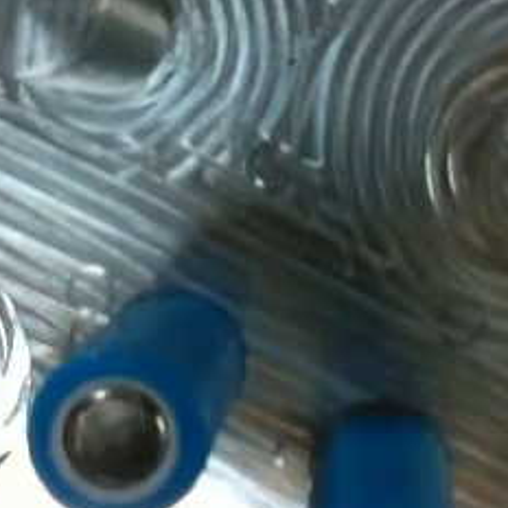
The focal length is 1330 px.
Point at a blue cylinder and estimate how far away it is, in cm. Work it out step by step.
Pixel: (128, 417)
Edge pixels: (62, 365), (213, 441)
Apparent size = √((213 − 62)² + (441 − 365)²) = 169 px
Physical size ≈ 1.7 cm
Depth = focal length × physical size ÷ apparent size = 1330 × 1.7 ÷ 169 = 13.4 cm
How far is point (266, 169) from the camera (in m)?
0.171
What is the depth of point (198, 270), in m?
0.173
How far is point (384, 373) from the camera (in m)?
0.174
